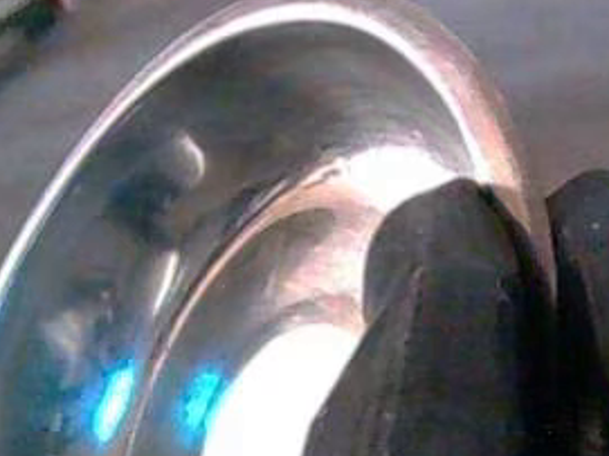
Question: Which sits further from the lens, pixel x=255, y=41 or pixel x=329, y=416?
Answer: pixel x=255, y=41

Question: Let me know the depth of pixel x=452, y=192. [centimetres]
Answer: 9.0

Question: I want the one farther from the camera, pixel x=230, y=376 or pixel x=66, y=14.
Answer: pixel x=66, y=14

Question: which one is more distant pixel x=479, y=351 or pixel x=432, y=162
Answer: pixel x=432, y=162

Question: Not the pixel distance, the real one: how far is pixel x=329, y=416 from pixel x=432, y=162, in centimetres?
Answer: 8.0

Question: Now find how far pixel x=479, y=351 is from pixel x=66, y=14. [centimetres]
Answer: 59.7

